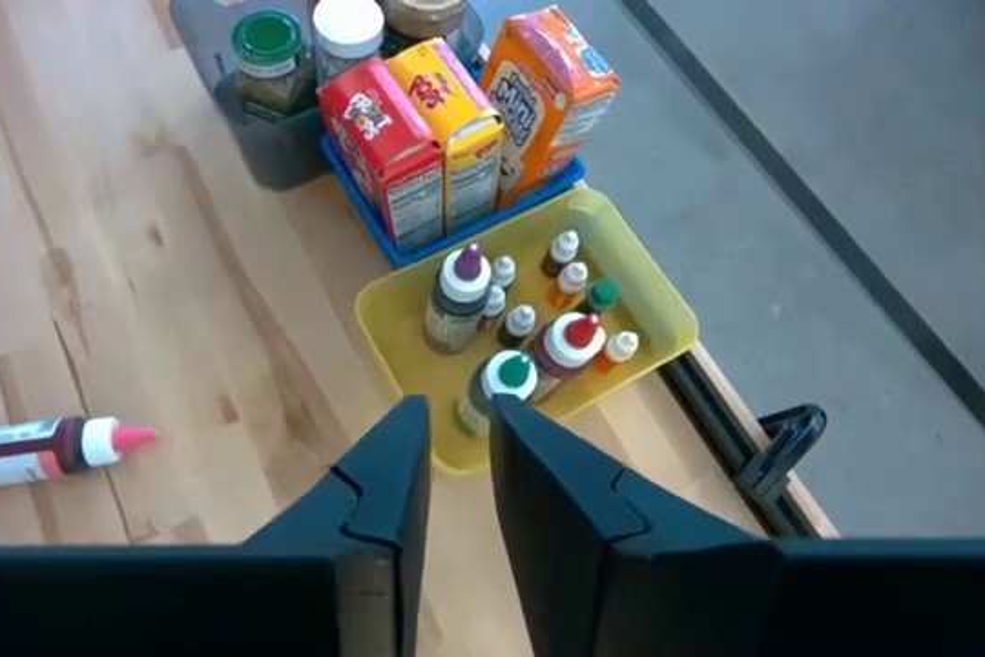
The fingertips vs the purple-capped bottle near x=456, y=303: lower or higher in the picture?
lower
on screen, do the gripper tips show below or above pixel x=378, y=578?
above
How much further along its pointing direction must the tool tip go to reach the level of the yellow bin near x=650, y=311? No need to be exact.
28 cm
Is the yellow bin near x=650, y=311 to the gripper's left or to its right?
right
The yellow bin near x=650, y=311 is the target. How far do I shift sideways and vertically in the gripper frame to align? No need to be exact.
right 15 cm and down 7 cm
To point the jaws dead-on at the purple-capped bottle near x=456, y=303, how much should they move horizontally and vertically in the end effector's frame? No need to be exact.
right 1 cm and down 5 cm
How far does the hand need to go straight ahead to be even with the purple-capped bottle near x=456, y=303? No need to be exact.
23 cm
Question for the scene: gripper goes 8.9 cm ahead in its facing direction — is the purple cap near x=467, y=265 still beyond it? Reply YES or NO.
YES
